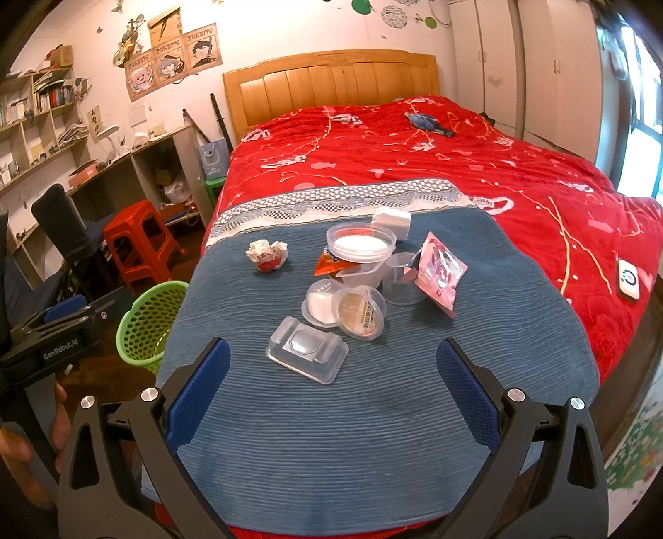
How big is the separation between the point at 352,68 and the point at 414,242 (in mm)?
1871

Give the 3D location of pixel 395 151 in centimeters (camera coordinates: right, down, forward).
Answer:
(23.0, -42.9, 86.0)

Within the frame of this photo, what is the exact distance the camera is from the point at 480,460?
0.504 feet

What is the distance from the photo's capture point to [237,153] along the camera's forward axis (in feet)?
4.207

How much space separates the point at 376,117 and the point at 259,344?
1.606 metres

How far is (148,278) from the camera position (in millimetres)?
1302

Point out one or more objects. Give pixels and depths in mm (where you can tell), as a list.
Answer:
- pink sachet (439, 271): 296 mm
- white wad (390, 222): 394 mm
- larger tub (359, 245): 342 mm
- clear plastic tray (306, 354)

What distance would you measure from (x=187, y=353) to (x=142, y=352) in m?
0.434

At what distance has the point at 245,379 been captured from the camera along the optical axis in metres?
0.259

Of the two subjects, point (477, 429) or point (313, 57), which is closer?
point (477, 429)

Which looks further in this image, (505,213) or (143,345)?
(143,345)

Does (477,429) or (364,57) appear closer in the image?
(477,429)

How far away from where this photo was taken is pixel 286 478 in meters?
0.172

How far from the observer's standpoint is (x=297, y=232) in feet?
1.642

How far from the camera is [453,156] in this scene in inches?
32.57

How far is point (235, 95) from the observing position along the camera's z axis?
147.0 centimetres

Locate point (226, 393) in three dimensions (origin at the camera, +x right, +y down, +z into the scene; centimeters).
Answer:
(-12.1, 14.2, 24.6)

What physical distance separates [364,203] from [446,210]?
0.189 metres
